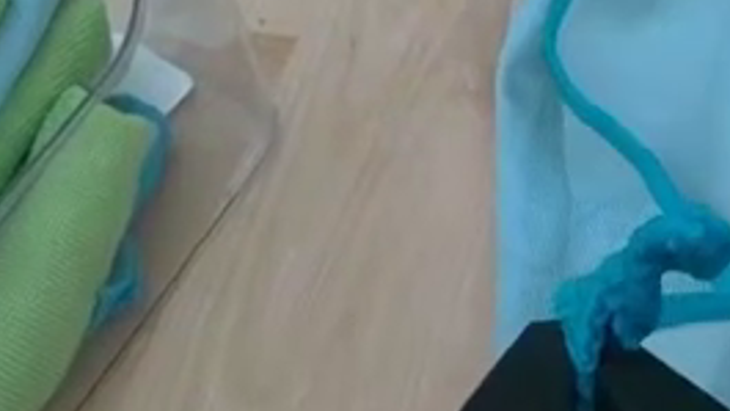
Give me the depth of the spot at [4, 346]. 26.7 centimeters or so.
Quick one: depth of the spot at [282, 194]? The camera is 31.4 centimeters from the spot at [282, 194].
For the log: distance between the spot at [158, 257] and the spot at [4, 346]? Approximately 6.0 centimeters.
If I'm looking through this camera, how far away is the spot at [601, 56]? Around 29.7 centimeters.
